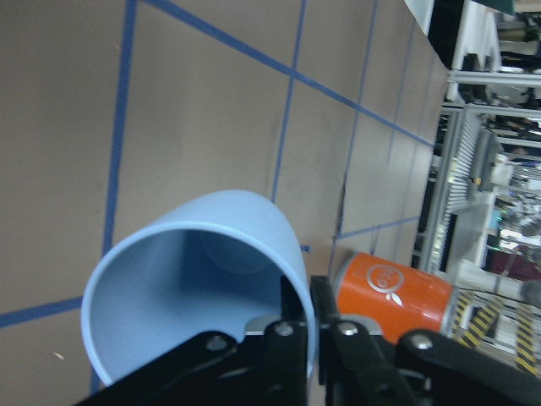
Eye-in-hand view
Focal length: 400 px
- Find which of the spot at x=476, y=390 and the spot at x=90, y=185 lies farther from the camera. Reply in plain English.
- the spot at x=90, y=185
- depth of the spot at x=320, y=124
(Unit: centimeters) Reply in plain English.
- About 59.4 centimetres.
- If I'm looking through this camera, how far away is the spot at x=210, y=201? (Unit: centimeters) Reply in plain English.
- Maybe 15.7 centimetres.
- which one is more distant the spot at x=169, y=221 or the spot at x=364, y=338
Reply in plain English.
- That would be the spot at x=169, y=221.
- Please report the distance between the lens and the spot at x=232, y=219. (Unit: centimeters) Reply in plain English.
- Roughly 13.6 centimetres.
